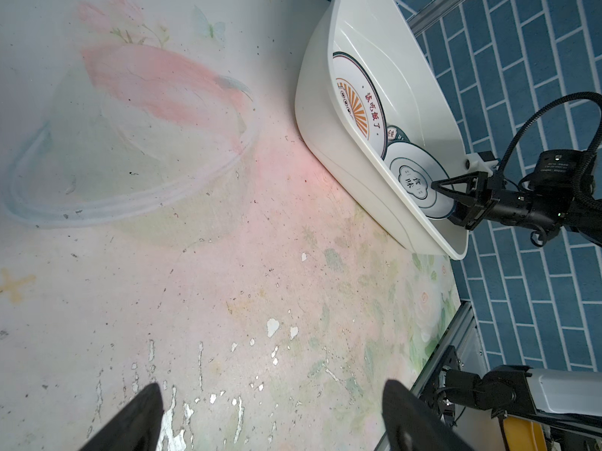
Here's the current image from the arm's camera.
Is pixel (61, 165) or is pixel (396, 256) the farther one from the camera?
Pixel (396, 256).
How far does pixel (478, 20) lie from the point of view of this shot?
66.4 cm.
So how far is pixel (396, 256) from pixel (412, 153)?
22.2 cm.
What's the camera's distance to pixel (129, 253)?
20.3 cm.
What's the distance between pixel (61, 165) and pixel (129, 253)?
8.1 cm.
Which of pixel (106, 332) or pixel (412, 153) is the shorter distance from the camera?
Pixel (106, 332).
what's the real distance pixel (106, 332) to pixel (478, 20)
90.2 cm.
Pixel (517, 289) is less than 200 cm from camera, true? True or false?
True.
